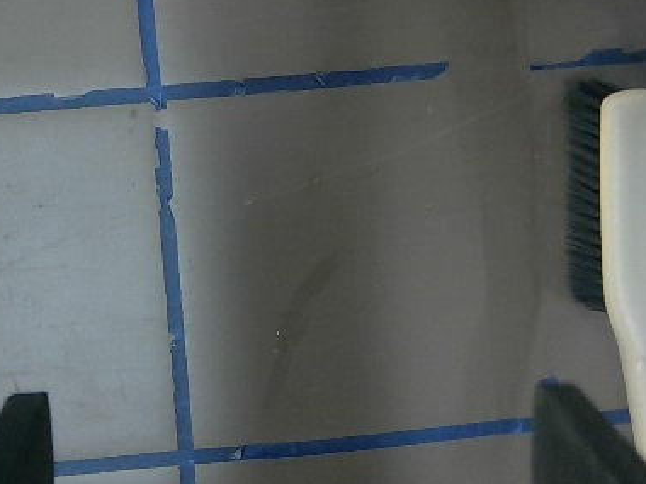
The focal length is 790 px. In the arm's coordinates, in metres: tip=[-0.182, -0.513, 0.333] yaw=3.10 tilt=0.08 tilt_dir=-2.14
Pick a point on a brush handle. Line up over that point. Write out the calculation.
Brush handle: at (634, 114)
Spot straight below the gripper: (229, 193)
Offset right in the image ≈ 0.234 m
Offset up in the image ≈ 0.045 m
Image right, in the arm's axes = (cos(yaw), sin(yaw)) = (cos(3.10), sin(3.10)) = (-0.999, 0.042)
Image up, in the arm's axes = (-sin(yaw), cos(yaw)) = (-0.042, -0.999)
Move = offset right * image right + offset up * image up = 0.234 * (-0.999, 0.042) + 0.045 * (-0.042, -0.999) = (-0.236, -0.035) m
Target = tip + move = (-0.182, -0.513) + (-0.236, -0.035) = (-0.418, -0.548) m
Length of the move = sqrt((-0.236)^2 + (-0.035)^2) = 0.239 m
Lined up to begin with (within 0.02 m)? 0.239 >= 0.02, so no
